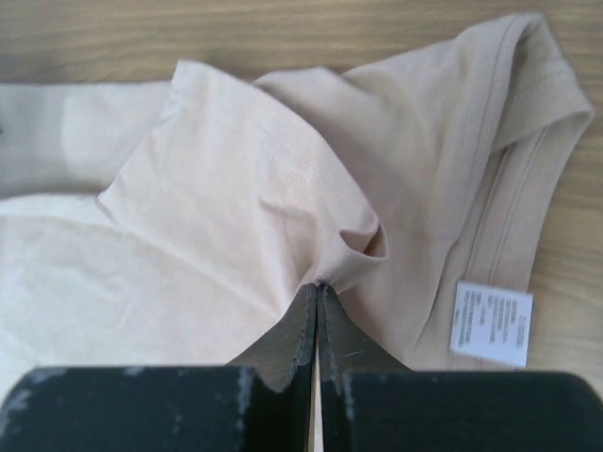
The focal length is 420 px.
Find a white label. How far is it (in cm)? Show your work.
Pixel: (491, 317)
Edges: (486, 358), (497, 288)
Apparent span = √((497 − 486)² + (358 − 288)²) = 71 px
True span ≈ 3.0 cm
Distance = focal length × true span ÷ apparent span = 420 × 3.0 ÷ 71 = 17.7 cm
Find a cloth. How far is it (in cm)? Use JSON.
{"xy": [153, 219], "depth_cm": 24.9}
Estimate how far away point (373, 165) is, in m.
0.186
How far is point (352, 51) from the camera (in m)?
0.204
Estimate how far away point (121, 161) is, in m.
0.271
